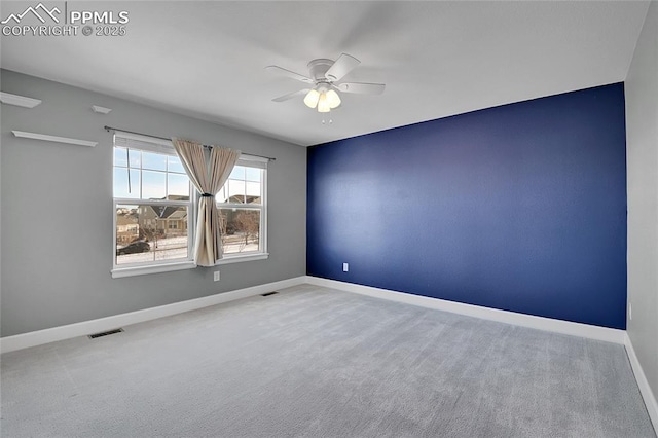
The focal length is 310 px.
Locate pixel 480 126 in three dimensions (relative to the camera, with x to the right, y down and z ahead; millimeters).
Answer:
(1863, -1130, 3803)

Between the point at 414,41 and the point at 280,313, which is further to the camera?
the point at 280,313

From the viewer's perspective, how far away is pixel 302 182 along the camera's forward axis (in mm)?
5664

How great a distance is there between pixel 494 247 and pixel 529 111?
1584 millimetres

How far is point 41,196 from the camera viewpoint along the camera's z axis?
2.91m

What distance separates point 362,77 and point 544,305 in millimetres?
3075

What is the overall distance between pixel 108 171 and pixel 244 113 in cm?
164

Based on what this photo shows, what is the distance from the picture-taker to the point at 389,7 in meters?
1.91

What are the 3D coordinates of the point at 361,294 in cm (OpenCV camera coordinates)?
(51, 119, 486)

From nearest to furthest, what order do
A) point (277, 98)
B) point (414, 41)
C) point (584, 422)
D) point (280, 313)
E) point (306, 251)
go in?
point (584, 422)
point (414, 41)
point (277, 98)
point (280, 313)
point (306, 251)

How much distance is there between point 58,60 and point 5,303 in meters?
2.16

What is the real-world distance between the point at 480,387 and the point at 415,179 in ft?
9.19

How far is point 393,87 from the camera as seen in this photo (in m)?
3.11

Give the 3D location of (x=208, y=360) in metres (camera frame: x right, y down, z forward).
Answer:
(-1.01, 1.18, 2.58)

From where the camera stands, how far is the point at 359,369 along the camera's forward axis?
96.5 inches

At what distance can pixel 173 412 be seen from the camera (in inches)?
74.7

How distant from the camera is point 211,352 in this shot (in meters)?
2.73

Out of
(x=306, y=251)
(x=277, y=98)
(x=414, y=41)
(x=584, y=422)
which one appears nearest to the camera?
(x=584, y=422)

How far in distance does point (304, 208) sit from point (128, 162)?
2.90 m

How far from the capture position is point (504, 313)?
361 centimetres

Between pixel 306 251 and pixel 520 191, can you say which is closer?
pixel 520 191

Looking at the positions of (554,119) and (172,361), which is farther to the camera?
(554,119)

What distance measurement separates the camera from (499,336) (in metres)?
3.15
